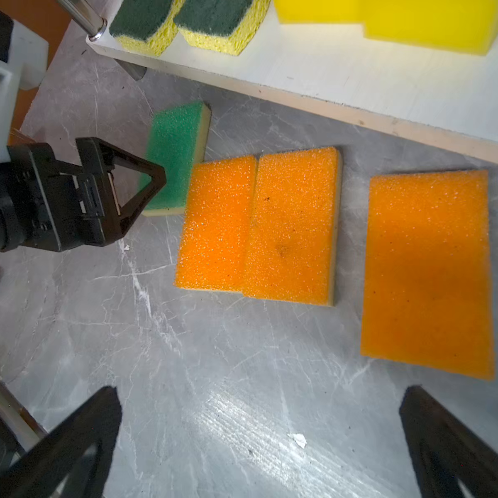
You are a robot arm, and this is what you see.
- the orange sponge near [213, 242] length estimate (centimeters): 11.3
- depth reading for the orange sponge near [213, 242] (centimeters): 24.3
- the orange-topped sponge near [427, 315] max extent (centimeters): 11.3
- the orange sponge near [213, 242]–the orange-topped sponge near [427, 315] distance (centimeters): 16.6
